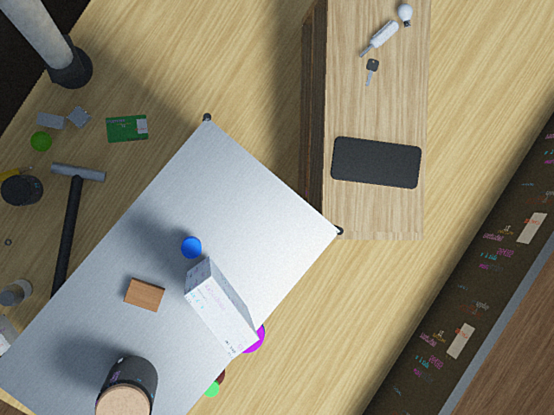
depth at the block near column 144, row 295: 2.7 feet
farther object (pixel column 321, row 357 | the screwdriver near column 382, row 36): pixel column 321, row 357
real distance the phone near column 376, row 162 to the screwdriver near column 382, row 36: 0.7 feet
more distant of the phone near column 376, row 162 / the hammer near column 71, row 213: the hammer
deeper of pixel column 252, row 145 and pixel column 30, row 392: pixel column 252, row 145
